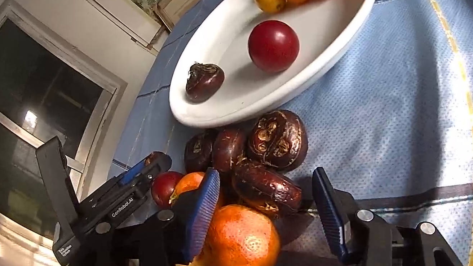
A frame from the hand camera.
With respect to the picture, does the large orange near (x=242, y=242) head down or up to reach the small red fruit near (x=274, y=44)?

up

Given the location of the blue checked cloth near (x=432, y=120), what camera-frame translation (left/right, up/down, forward/back) would bring the large orange near (x=242, y=242) to it? I need it in millimeters. Use signs: + is right and up and forward.

99, 59, -2

The large orange near (x=242, y=242) is staying where it is; to get the white oval plate near (x=326, y=24) there, must it go farther from the camera or closer to it?

closer

Is the small red fruit near (x=274, y=44) too wide to fit between the fingers when they open to 20 mm? True or false?

True

For a robot that picked up the white oval plate near (x=326, y=24), which way would it carry it to reach the large orange near (x=242, y=242), left or right in the frame?

left

For reaching the large orange near (x=242, y=242), does the white oval plate near (x=326, y=24) go up or down in the picture?

down

Moving the small red fruit near (x=274, y=44) horizontally to reach the blue checked cloth near (x=432, y=120): right or left?

right

The blue checked cloth near (x=432, y=120) is where the small red fruit near (x=274, y=44) needs to go. Does it have to move closer to the camera or farther from the camera?

closer

